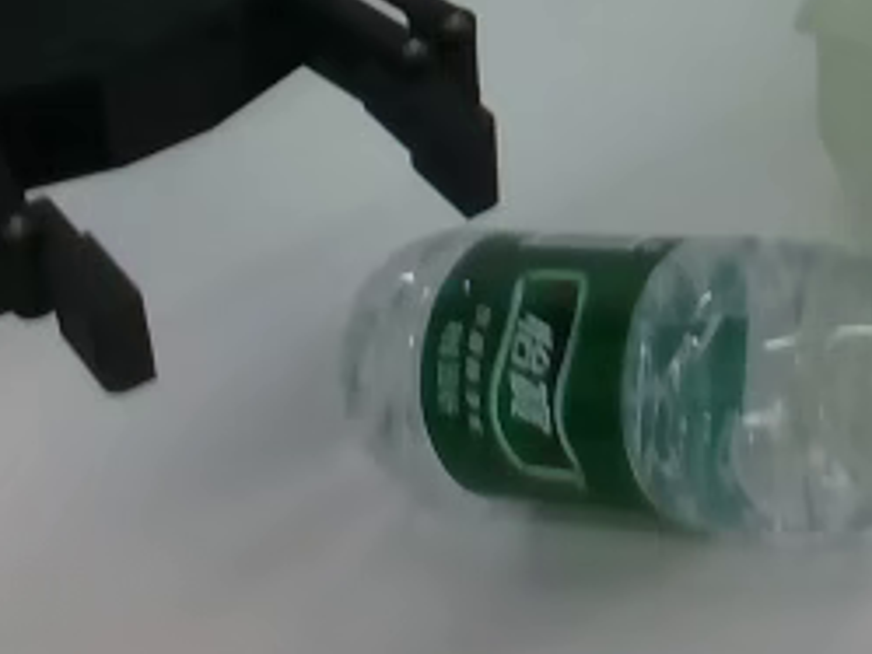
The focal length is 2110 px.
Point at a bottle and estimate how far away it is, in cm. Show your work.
Pixel: (712, 386)
Endpoints: (736, 532), (763, 243)
Apparent size = √((763 − 736)² + (532 − 243)²) = 290 px
Real size ≈ 5.8 cm
Depth = focal length × real size / apparent size = 2110 × 5.8 / 290 = 42.2 cm
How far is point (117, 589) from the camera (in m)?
0.51
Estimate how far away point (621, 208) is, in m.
0.58
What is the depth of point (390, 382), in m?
0.46
